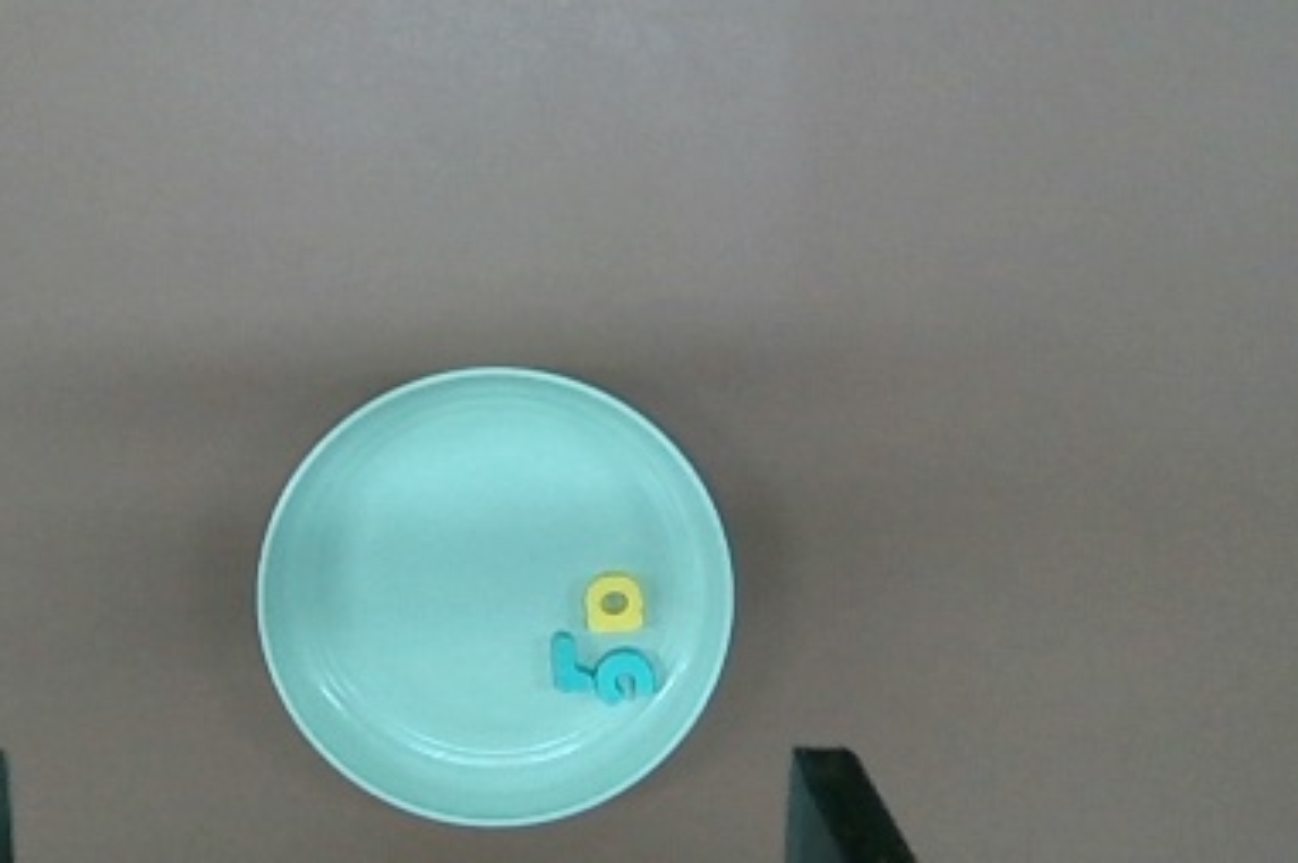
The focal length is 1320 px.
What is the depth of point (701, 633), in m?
0.556
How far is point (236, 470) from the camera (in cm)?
56.6
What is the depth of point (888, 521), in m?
0.568
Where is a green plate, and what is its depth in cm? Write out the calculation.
Position in the image: (443, 538)
Edges: (259, 596), (732, 596)
Size in pixels = 732 - 259 = 473 px
Real size ≈ 19.7 cm
Depth = focal length · real size / size in pixels = 1320 · 19.7 / 473 = 55.0 cm
